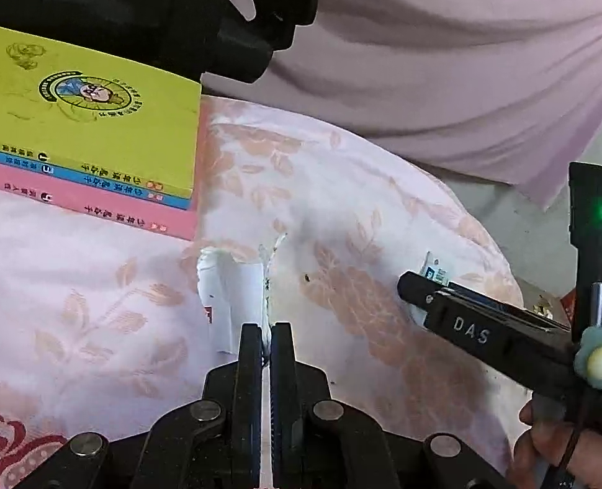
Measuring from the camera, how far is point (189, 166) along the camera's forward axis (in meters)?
0.175

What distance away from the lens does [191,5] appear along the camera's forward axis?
0.312 metres

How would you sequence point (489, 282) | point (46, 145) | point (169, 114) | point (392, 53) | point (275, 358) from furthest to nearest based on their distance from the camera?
point (392, 53)
point (489, 282)
point (169, 114)
point (46, 145)
point (275, 358)

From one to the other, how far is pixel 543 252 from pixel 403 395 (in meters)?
1.995

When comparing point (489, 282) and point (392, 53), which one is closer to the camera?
point (489, 282)

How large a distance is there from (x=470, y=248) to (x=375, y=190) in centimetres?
10.8

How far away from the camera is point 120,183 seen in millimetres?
148

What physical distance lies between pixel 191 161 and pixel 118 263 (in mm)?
69

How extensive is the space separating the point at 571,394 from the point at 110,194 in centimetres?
21.0

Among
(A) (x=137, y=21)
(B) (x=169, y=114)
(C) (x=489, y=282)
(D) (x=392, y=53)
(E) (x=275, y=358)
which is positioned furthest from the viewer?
(D) (x=392, y=53)

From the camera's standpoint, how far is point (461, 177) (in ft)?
4.309

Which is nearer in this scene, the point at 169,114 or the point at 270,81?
the point at 169,114

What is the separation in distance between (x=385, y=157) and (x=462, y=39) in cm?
86.7

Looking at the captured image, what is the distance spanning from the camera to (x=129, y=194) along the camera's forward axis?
5.90 inches

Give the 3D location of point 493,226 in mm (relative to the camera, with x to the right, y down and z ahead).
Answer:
(853, -74, 1531)

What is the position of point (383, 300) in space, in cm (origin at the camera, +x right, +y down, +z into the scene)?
(4.7, 3.1, 21.0)

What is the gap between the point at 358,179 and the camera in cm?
26.4

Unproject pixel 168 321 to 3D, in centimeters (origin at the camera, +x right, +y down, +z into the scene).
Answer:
(-4.6, 2.8, 12.7)

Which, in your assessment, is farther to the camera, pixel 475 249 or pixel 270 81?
pixel 270 81

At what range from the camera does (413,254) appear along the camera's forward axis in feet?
0.847

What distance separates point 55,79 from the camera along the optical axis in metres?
0.171

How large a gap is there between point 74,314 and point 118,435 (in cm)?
4.3

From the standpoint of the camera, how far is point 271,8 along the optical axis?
1.836 ft
